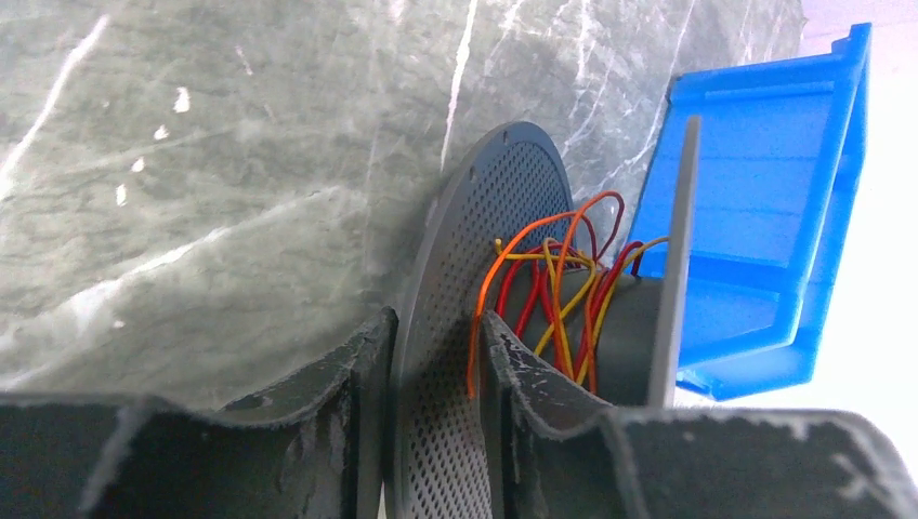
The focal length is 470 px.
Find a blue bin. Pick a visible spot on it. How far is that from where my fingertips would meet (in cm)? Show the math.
Where the fingertips would meet: pixel (438, 317), depth ≈ 14.9 cm
Blue bin: pixel (782, 108), depth ≈ 29.6 cm
Ahead = object depth - fingertip depth = 29.6 - 14.9 = 14.7 cm
Right of the fingertips ≈ 21.4 cm
Down from the fingertips ≈ -11.6 cm
Straight-line distance = sqrt(ahead^2 + right^2 + down^2) = sqrt(14.7^2 + 21.4^2 + (-11.6)^2) = 28.4 cm
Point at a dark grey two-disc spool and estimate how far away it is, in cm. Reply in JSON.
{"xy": [508, 189], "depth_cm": 20.0}
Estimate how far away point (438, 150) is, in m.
0.200
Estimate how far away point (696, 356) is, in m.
0.279
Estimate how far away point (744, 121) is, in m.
0.311
